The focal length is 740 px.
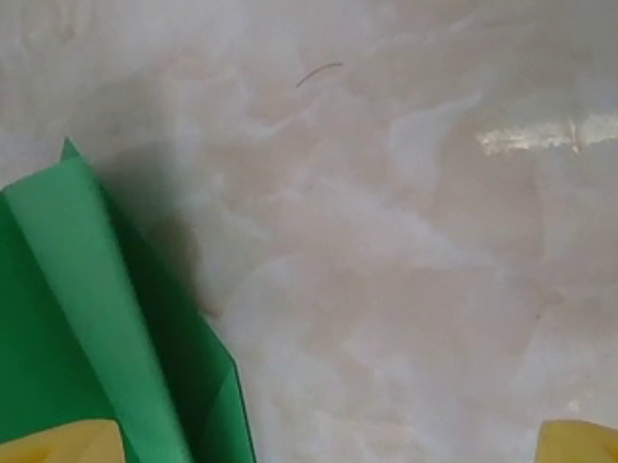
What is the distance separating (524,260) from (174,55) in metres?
0.104

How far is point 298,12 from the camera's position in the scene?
0.151 metres

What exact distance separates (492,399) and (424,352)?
1.6 cm

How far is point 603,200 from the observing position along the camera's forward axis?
11.3 centimetres

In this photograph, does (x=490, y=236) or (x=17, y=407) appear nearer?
(x=490, y=236)

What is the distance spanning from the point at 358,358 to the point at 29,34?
15.7 cm

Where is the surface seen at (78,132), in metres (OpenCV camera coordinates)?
(-0.071, -0.030, 0.227)

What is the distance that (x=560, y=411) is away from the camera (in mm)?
126

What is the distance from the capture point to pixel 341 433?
167mm

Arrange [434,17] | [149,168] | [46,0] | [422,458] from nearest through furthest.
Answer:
[434,17] → [422,458] → [149,168] → [46,0]

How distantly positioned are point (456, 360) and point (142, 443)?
0.300 feet

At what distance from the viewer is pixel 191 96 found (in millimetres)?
183

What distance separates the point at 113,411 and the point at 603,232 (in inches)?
5.34

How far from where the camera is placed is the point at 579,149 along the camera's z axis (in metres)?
0.114

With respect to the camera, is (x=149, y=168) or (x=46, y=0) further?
(x=46, y=0)

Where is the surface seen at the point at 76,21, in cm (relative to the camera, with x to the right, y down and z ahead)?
(-6.8, -6.2, 21.5)

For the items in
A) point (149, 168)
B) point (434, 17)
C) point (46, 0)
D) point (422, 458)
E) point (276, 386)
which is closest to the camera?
point (434, 17)

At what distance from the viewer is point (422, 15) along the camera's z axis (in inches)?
5.09

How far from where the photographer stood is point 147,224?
20.8 centimetres

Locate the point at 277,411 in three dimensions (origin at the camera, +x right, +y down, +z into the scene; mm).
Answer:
(-7, 43, 182)

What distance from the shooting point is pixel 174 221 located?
198 millimetres

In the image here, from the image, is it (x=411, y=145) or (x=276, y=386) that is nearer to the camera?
(x=411, y=145)

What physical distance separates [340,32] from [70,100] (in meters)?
0.113
